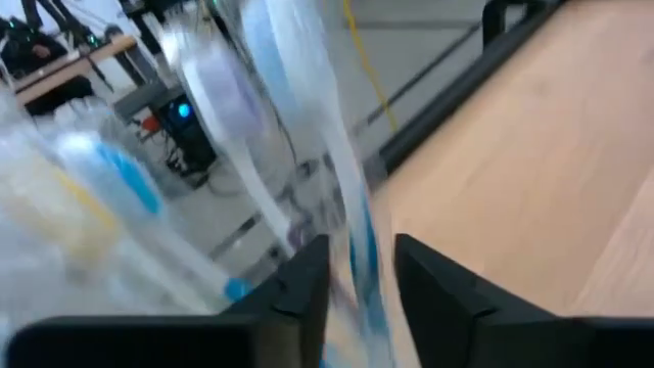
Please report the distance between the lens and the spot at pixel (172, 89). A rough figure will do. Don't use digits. two hundred three centimetres
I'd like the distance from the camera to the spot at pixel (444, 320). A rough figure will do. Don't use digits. seven centimetres
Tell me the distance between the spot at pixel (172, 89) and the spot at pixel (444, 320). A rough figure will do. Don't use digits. two hundred twenty-eight centimetres
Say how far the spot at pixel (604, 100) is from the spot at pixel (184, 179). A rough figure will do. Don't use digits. two hundred eighteen centimetres
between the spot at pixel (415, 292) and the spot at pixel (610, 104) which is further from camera the spot at pixel (610, 104)
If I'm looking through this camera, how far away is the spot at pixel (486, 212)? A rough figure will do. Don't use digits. twenty-four centimetres
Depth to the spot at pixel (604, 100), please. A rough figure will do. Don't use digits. twenty-eight centimetres
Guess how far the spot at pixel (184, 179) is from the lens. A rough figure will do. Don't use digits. two hundred twelve centimetres
